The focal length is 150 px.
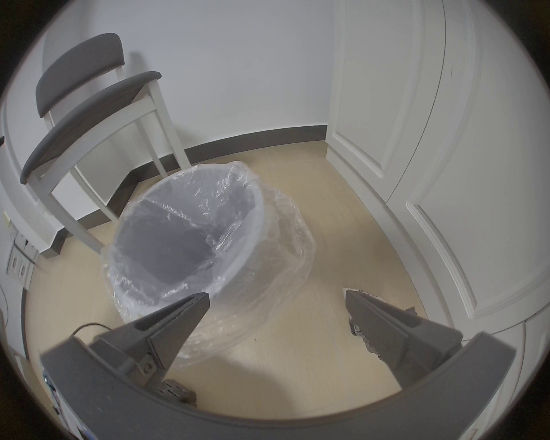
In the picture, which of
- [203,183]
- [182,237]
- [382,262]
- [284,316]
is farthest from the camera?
[382,262]

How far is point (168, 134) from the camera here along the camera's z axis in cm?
29.4

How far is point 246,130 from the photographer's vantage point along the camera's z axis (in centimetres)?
68.9

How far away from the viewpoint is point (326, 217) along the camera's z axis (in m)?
0.45

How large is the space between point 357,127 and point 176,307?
1.827 ft

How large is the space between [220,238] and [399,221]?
439 mm

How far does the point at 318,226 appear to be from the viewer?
1.426 ft

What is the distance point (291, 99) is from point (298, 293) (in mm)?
813

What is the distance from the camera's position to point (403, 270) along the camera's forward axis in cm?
32.2

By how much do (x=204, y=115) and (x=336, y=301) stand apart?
0.88 m

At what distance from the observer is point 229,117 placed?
2.020ft

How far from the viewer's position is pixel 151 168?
671 millimetres

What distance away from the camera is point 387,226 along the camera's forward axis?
14.95 inches

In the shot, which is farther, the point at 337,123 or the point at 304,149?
the point at 304,149

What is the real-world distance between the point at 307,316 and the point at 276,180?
0.48 m

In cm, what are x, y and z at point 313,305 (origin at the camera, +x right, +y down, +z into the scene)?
(8.8, 19.2, 30.2)

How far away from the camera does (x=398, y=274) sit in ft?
1.04

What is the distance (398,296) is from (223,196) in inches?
18.08

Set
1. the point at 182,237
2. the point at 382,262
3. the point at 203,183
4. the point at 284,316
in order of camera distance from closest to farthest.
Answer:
1. the point at 203,183
2. the point at 182,237
3. the point at 284,316
4. the point at 382,262

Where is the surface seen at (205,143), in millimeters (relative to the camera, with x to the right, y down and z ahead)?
(-359, -401, 674)

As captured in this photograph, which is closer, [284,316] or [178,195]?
[178,195]

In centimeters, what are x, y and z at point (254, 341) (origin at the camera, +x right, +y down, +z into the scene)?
(-4.2, 25.6, 26.2)
